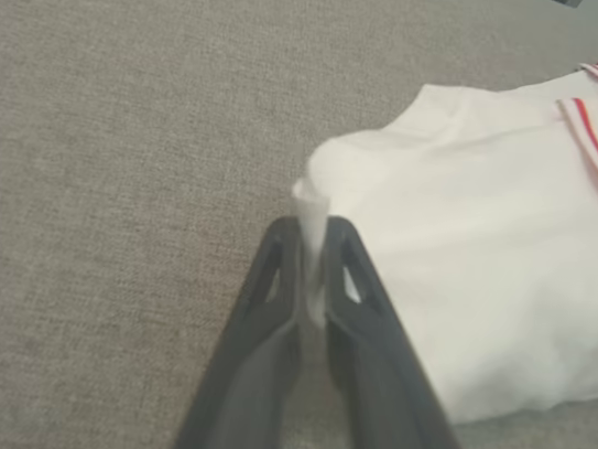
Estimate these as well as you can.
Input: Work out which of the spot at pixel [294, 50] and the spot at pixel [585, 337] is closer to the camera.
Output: spot at pixel [585, 337]
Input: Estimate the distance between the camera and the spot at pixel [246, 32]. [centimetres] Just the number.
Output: 22.4
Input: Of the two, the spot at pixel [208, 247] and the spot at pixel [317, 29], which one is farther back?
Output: spot at pixel [317, 29]
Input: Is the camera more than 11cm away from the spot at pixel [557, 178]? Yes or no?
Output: yes
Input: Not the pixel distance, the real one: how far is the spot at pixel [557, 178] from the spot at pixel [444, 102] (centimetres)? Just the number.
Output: 4.6
